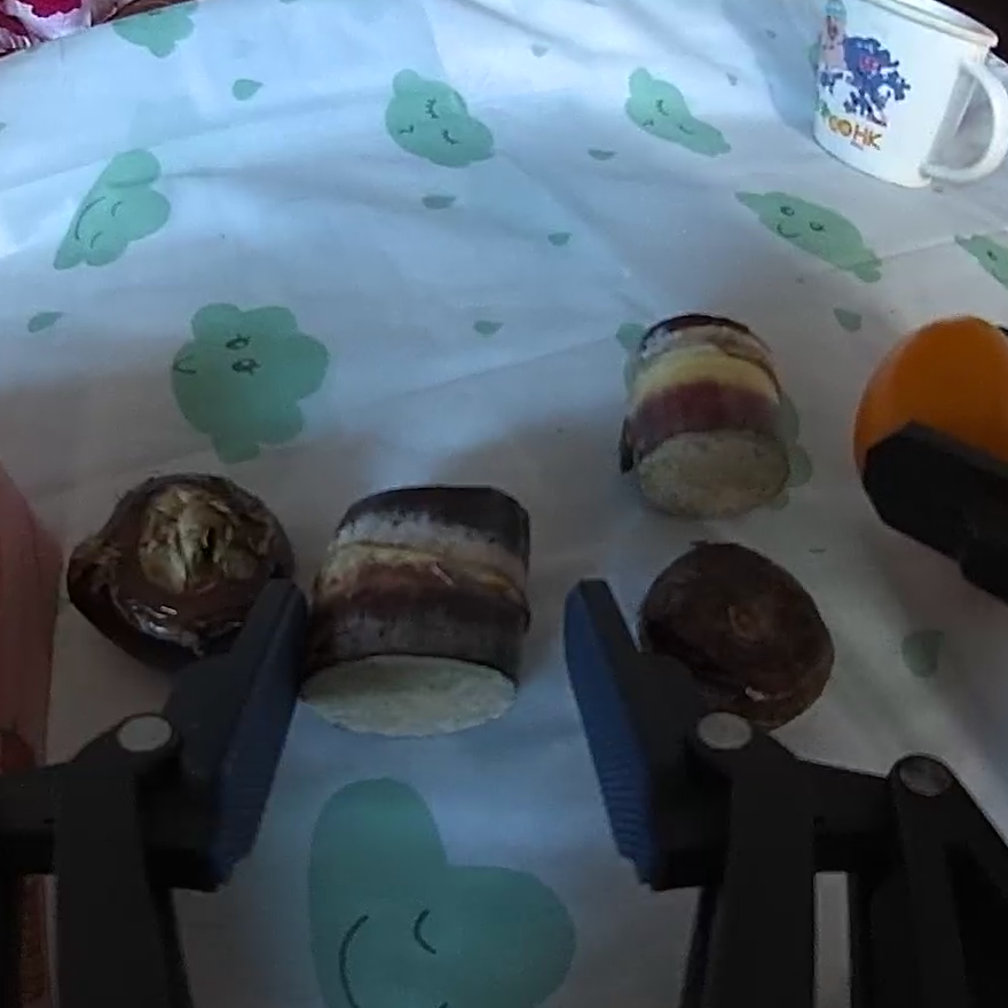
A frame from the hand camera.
> Scanning the image from right to left, is the dark cut roll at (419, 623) passed before the mug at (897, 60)?
A. no B. yes
A. no
> If y coordinates were measured upward from the bottom edge of the photo, which of the dark cut roll or the mug would have the larger y?
A. the mug B. the dark cut roll
A. the mug
> In a Ken Burns effect going from the dark cut roll to the mug, does the view drift left or right?
A. right B. left
A. right
> A list sorted from nearest to farthest from the camera puts the mug before the dark cut roll. Is that order correct or wrong?
A. wrong B. correct
A. wrong
> If you swept your eyes up from the bottom edge of the picture, which of the mug or the dark cut roll would you come to first?
A. the mug B. the dark cut roll
B. the dark cut roll
> To touch the mug, would the camera have to travel farther than the dark cut roll is from it?
A. yes B. no
A. yes
